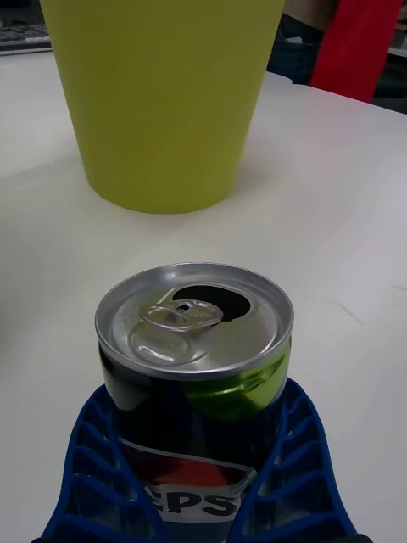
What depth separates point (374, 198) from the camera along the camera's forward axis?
359 mm

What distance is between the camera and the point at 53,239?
269 mm

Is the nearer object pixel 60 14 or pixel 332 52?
pixel 60 14

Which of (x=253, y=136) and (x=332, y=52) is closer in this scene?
(x=253, y=136)

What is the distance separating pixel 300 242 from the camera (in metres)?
0.292

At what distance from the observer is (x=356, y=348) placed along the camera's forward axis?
217 millimetres

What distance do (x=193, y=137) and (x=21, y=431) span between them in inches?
8.81

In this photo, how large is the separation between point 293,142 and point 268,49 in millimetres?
213

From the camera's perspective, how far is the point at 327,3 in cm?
67.8

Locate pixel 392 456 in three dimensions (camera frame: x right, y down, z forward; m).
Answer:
(0.098, 0.094, 0.170)

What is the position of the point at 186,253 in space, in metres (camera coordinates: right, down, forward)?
(-0.013, -0.016, 0.270)

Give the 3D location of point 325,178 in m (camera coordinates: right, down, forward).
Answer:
(0.141, -0.109, 0.382)

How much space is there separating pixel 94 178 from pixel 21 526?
0.851 feet

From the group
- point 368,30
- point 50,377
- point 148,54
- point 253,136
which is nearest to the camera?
point 50,377

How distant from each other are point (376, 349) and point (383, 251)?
112mm

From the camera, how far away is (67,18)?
211 millimetres

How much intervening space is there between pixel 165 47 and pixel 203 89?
0.037 meters

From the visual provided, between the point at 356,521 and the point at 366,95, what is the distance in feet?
2.838

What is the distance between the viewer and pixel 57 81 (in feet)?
1.804

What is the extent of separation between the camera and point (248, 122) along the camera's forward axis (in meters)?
0.292

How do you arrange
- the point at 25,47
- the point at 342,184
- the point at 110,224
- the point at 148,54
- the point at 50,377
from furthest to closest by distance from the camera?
the point at 25,47 → the point at 342,184 → the point at 110,224 → the point at 148,54 → the point at 50,377

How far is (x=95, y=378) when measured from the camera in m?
0.187

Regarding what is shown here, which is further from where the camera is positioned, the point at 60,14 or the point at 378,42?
the point at 378,42
